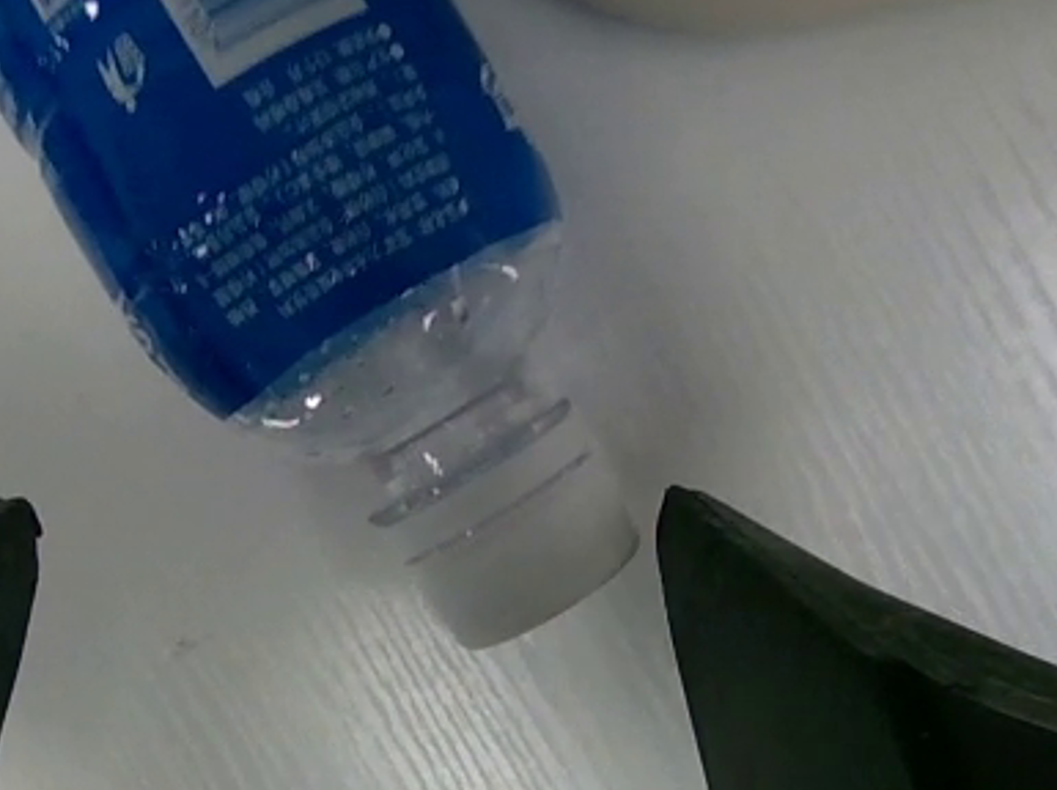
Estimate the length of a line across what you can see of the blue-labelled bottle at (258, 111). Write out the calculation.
Real span ~ 5.7 cm
Opposite edges: (70, 221), (452, 0)
Span in pixels = sqrt((452 - 70)**2 + (221 - 0)**2) = 441 px
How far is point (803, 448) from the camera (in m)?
0.169
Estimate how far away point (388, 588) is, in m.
0.192
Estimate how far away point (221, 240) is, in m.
0.131
